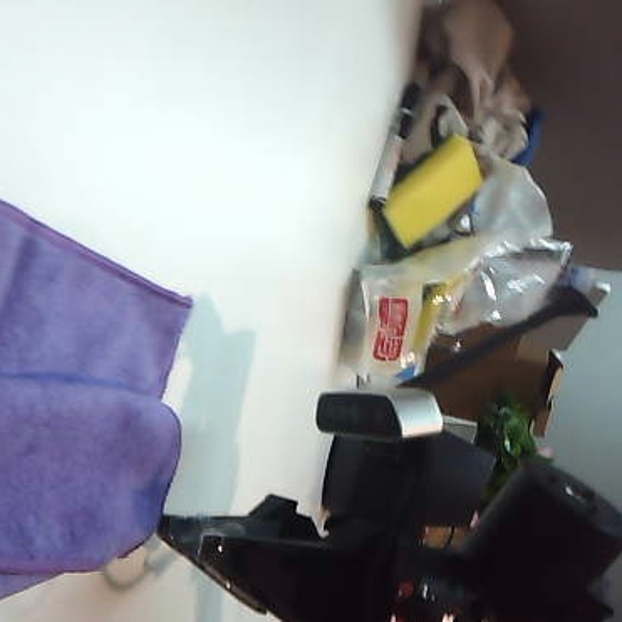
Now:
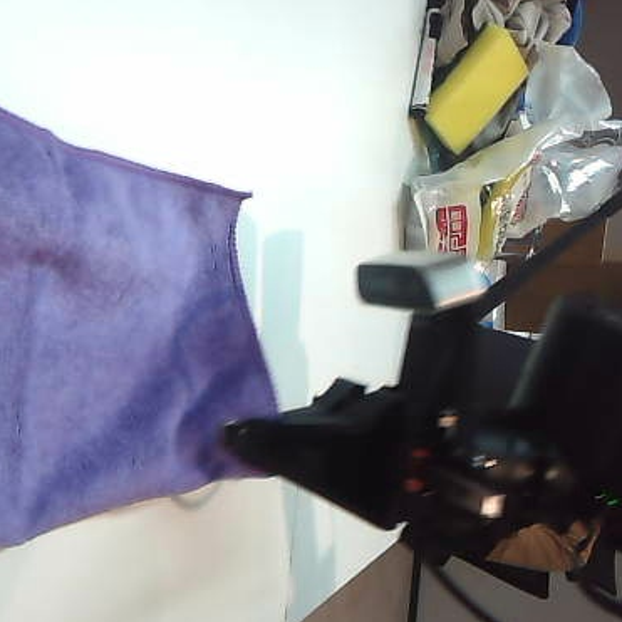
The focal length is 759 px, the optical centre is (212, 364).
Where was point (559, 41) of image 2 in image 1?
[514, 159]
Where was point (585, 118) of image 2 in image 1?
[527, 234]
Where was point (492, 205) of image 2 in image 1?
[432, 302]
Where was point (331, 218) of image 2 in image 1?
[284, 298]
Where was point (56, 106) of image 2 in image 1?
[46, 178]
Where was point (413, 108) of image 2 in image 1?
[372, 199]
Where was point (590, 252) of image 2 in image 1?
[509, 349]
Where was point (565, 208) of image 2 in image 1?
[497, 314]
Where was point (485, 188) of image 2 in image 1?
[428, 286]
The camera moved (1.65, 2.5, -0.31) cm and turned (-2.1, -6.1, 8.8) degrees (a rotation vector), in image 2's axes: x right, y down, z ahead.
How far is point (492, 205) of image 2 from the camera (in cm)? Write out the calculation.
Match in image 1: (432, 302)
Lens distortion: small
Without the rotation = (432, 302) rotated by (2.1, 6.1, -8.8) degrees = (509, 230)
Parallax in y = 230 - 205 = 25 px
Pixels from centre = 230 - 364 = -134 px
Depth = (focal length * move down - pixels from centre * move ahead) / parallax = (759 * 2.5 - (-134) * (-0.31)) / 25 = (1897.5 - 41.54) / 25 = 1855.96 / 25 = 74.2 cm
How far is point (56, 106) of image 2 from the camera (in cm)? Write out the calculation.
Match in image 1: (46, 178)
Lens distortion: small
Without the rotation = (46, 178) rotated by (2.1, 6.1, -8.8) degrees = (100, 173)
Parallax in y = 173 - 106 = 67 px
Pixels from centre = 173 - 364 = -191 px
Depth = (focal length * move down - pixels from centre * move ahead) / parallax = (759 * 2.5 - (-191) * (-0.31)) / 67 = (1897.5 - 59.21) / 67 = 1838.29 / 67 = 27.4 cm
